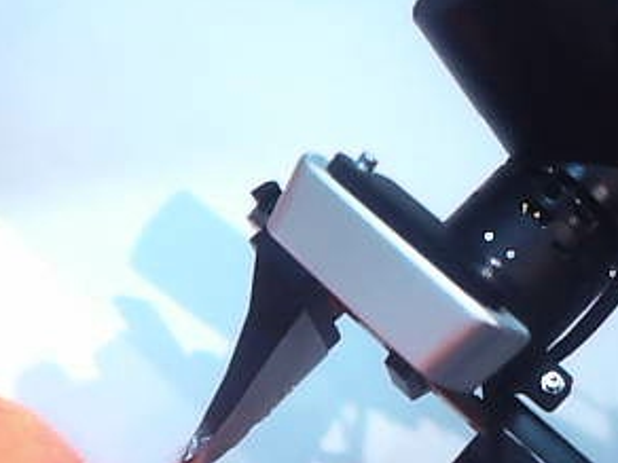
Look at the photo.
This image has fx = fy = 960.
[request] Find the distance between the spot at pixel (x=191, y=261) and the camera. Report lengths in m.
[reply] about 0.480 m
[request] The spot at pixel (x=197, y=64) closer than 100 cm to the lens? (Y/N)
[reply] Y
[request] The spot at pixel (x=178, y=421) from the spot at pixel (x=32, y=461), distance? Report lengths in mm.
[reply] about 86 mm
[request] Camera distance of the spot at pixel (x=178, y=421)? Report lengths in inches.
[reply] about 16.3 in
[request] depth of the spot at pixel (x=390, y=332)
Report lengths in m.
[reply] about 0.250 m
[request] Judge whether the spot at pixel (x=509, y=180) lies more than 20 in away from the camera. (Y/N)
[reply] N
